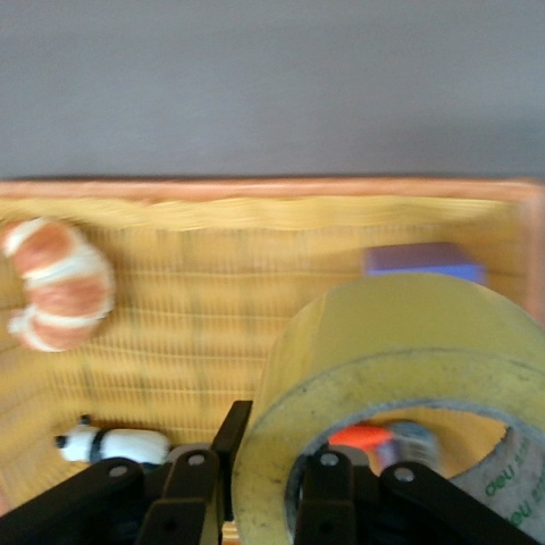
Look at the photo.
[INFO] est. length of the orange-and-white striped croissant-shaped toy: 9 centimeters.
